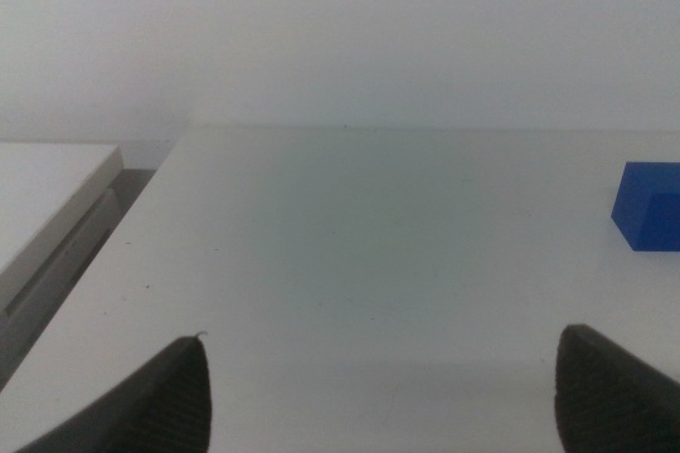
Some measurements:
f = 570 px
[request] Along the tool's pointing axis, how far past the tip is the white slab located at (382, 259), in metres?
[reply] 0.279 metres from the fingertips.
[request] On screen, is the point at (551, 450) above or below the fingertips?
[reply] The point at (551, 450) appears below the fingertips in the photo.
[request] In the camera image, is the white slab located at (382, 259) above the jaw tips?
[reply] Yes.
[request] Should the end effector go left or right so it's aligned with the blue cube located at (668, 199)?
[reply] Right, that's it.
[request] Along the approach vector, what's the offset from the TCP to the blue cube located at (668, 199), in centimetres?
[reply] 28.1 centimetres from the fingertips.
